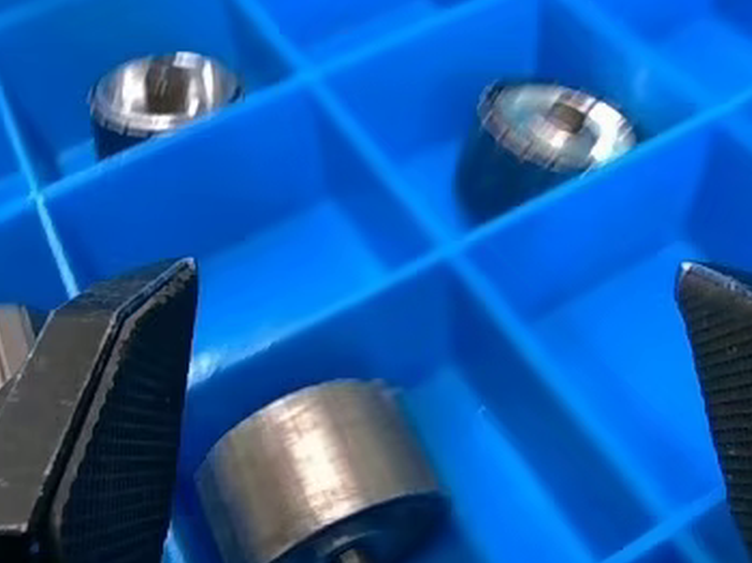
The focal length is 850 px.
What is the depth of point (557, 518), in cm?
13.4
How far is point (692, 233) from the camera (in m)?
0.16
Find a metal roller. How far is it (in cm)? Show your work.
Pixel: (321, 491)
Opposite edges: (219, 545), (415, 441)
Apparent span = √((415 − 219)² + (545 − 441)²) = 222 px
True span ≈ 3.2 cm
Distance from the camera = focal length × true span ÷ apparent span = 850 × 3.2 ÷ 222 = 12.3 cm
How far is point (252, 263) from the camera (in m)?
0.17
